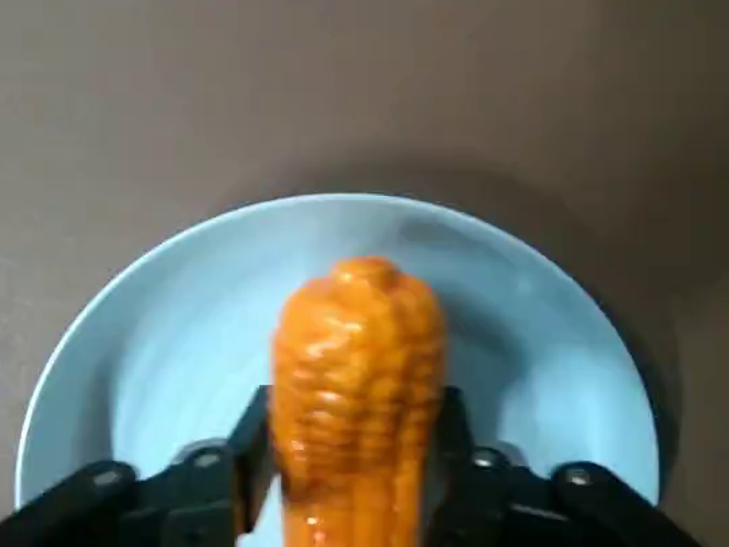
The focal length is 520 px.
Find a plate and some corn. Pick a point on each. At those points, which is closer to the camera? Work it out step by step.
Plate: at (147, 345), depth: about 15.3 cm
Corn: at (357, 365), depth: about 11.4 cm
Depths: 11.4 < 15.3
Closer to the camera: corn
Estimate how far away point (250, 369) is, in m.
0.157
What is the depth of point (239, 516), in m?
0.103
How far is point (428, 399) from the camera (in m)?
0.126
